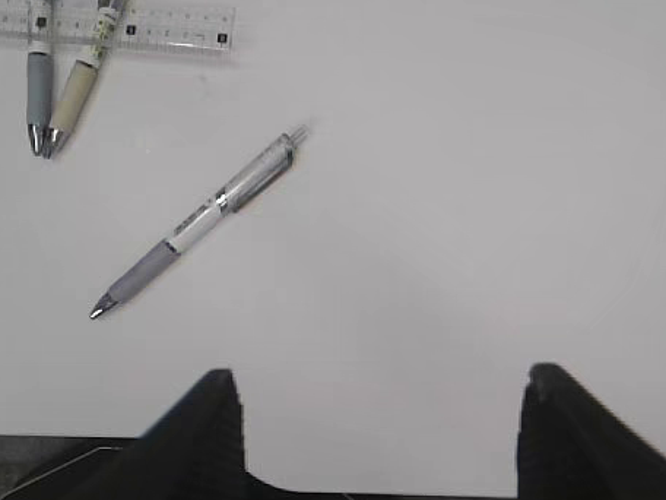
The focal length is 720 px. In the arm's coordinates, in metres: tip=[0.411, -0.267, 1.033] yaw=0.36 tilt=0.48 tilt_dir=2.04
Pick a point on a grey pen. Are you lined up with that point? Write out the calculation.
Grey pen: at (199, 224)
Where the gripper would land: (393, 307)
Gap right in the picture ≈ -0.102 m
Gap up in the picture ≈ 0.044 m
Picture right, in the arm's axes = (cos(yaw), sin(yaw)) = (cos(0.36), sin(0.36)) = (0.936, 0.352)
Picture up, in the arm's axes = (-sin(yaw), cos(yaw)) = (-0.352, 0.936)
Move = gap right * picture right + gap up * picture up = -0.102 * (0.936, 0.352) + 0.044 * (-0.352, 0.936) = (-0.111, 0.005) m
Target = tip + move = (0.411, -0.267) + (-0.111, 0.005) = (0.300, -0.262) m
Distance to move = sqrt((-0.111)^2 + 0.005^2) = 0.111 m
Lined up (within 0.02 m)? 0.111 >= 0.02, so no
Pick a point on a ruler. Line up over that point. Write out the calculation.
Ruler: at (177, 24)
Where the gripper would land: (393, 307)
Gap right in the picture ≈ -0.118 m
Gap up in the picture ≈ 0.153 m
Picture right, in the arm's axes = (cos(yaw), sin(yaw)) = (cos(0.36), sin(0.36)) = (0.936, 0.352)
Picture up, in the arm's axes = (-sin(yaw), cos(yaw)) = (-0.352, 0.936)
Move = gap right * picture right + gap up * picture up = -0.118 * (0.936, 0.352) + 0.153 * (-0.352, 0.936) = (-0.164, 0.102) m
Target = tip + move = (0.411, -0.267) + (-0.164, 0.102) = (0.247, -0.165) m
Distance to move = sqrt((-0.164)^2 + 0.102^2) = 0.193 m
Lined up to begin with (within 0.02 m)? 0.193 >= 0.02, so no
